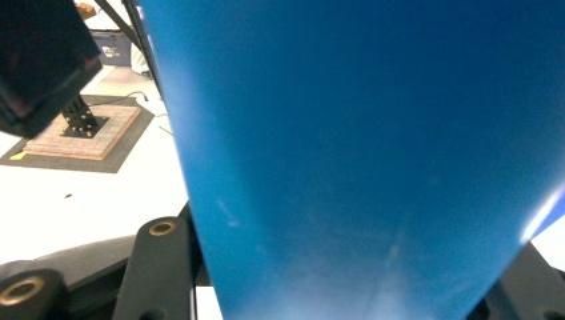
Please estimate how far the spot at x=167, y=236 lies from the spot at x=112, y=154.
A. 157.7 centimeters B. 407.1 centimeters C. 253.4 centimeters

A

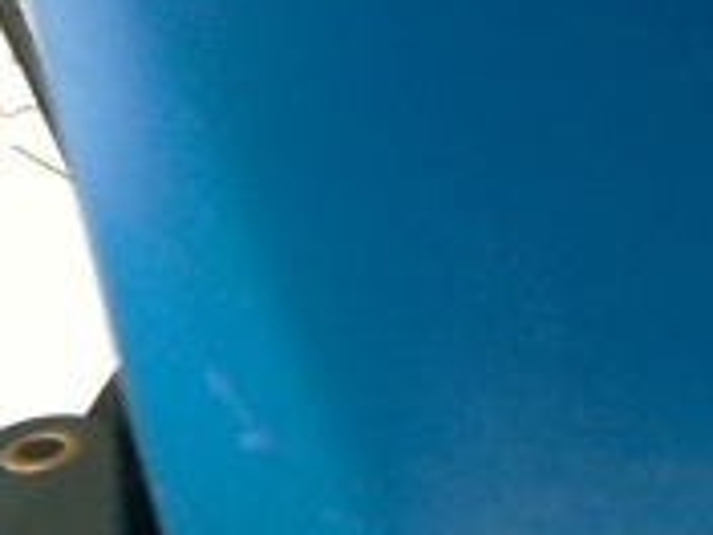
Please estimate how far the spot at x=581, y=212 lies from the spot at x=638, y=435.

1.6 centimeters.

